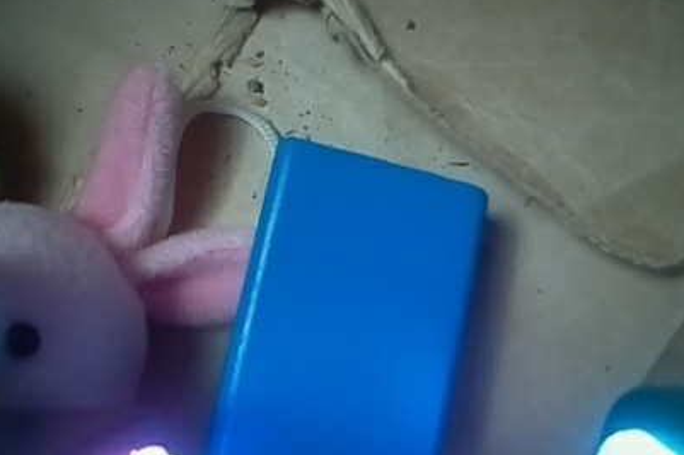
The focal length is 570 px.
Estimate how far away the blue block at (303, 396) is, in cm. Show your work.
Real size ≈ 2.9 cm
Edge pixels: (223, 381), (444, 423)
Size in the image = √((444 − 223)² + (423 − 381)²) = 225 px
Distance = focal length × real size ÷ size in the image = 570 × 2.9 ÷ 225 = 7.3 cm
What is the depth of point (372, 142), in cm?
9.5
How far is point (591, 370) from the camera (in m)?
0.086
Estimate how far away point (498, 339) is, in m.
0.088
